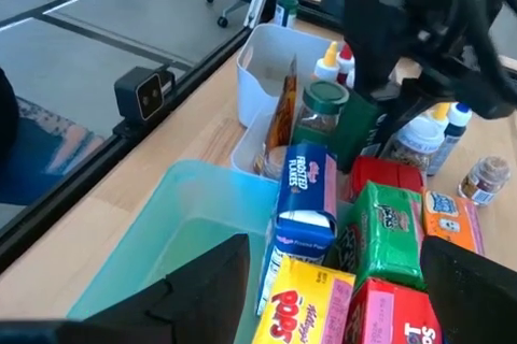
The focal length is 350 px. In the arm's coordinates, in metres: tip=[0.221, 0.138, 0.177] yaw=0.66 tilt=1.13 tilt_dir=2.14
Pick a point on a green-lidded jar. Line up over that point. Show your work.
Green-lidded jar: at (325, 95)
Going straight down, the gripper lands at: (301, 336)
Error right in the picture ≈ 0.023 m
Error up in the picture ≈ 0.234 m
Picture right, in the arm's axes = (cos(yaw), sin(yaw)) = (cos(0.66), sin(0.66)) = (0.790, 0.613)
Picture up, in the arm's axes = (-sin(yaw), cos(yaw)) = (-0.613, 0.790)
Move = error right × picture right + error up × picture up = 0.023 × (0.790, 0.613) + 0.234 × (-0.613, 0.790) = (-0.125, 0.199) m
New position = tip + move = (0.221, 0.138) + (-0.125, 0.199) = (0.096, 0.337) m
Distance to move = √((-0.125)² + 0.199²) = 0.235 m
Already lined up (within 0.02 m)? 0.235 ≥ 0.02, so no
